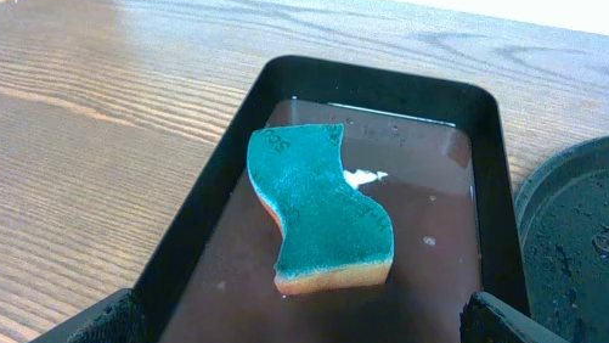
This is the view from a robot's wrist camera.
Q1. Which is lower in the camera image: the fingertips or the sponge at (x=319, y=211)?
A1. the fingertips

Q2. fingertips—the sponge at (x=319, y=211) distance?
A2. 14.5cm

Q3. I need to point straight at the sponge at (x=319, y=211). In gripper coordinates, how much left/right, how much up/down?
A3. 1.0cm right, 5.4cm down

